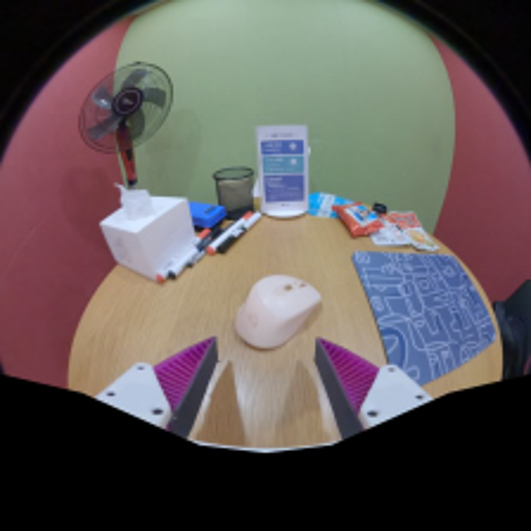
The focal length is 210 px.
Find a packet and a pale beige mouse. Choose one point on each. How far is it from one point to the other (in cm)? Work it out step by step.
Packet: pixel (359, 219), depth: about 39.5 cm
Pale beige mouse: pixel (276, 306), depth: about 21.9 cm
Offset across the image: about 23.0 cm
Depth offset = 39.5 - 21.9 = 17.6 cm
Straight-line distance = sqrt(offset across the image^2 + depth offset^2) = sqrt(23.0^2 + 17.6^2) = 29.0 cm
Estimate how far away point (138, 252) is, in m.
0.276
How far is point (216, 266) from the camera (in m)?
0.331
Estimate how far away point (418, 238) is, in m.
0.390
